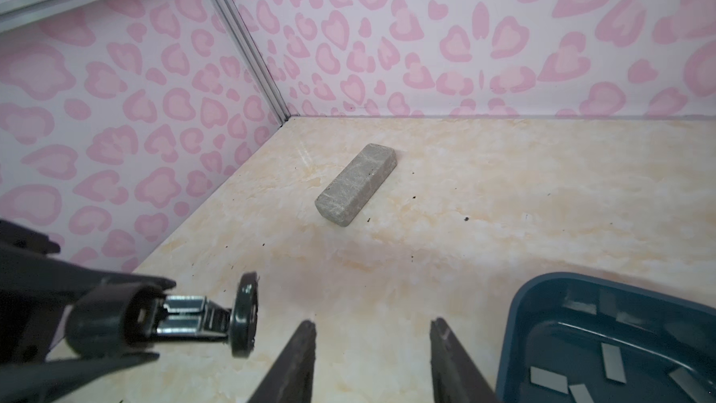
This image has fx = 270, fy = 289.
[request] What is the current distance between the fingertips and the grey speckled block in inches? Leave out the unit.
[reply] 13.9
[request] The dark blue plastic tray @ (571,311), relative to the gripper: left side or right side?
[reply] right
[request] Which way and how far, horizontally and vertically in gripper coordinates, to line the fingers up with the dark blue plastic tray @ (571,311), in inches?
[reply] right 7.4, then down 4.9
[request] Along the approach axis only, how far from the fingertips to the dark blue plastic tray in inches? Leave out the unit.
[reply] 4.2
